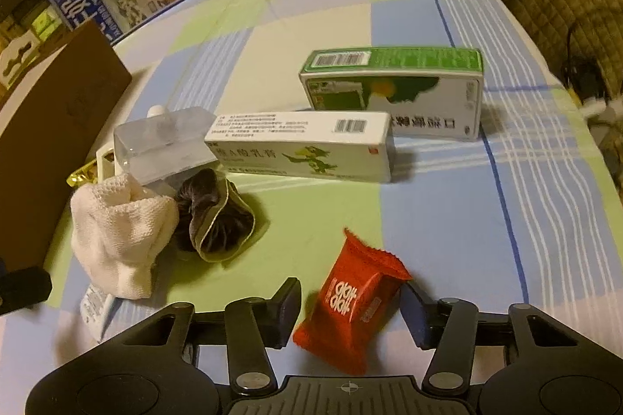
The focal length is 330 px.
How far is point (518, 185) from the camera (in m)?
0.186
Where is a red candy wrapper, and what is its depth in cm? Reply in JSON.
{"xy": [366, 276], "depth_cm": 14.6}
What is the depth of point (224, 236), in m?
0.192
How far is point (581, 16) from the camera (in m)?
0.461
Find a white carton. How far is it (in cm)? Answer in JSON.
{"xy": [295, 144], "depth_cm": 19.1}
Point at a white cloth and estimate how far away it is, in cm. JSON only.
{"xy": [124, 223], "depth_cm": 15.2}
